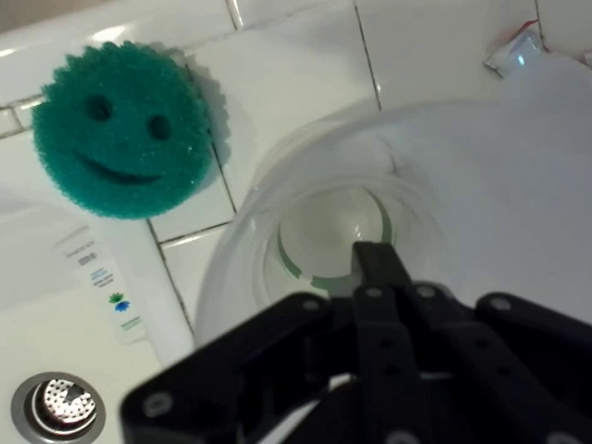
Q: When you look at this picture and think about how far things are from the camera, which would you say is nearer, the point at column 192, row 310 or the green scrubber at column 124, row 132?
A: The green scrubber at column 124, row 132.
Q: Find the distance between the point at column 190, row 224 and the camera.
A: 0.304 m.
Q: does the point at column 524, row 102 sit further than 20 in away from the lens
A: No.
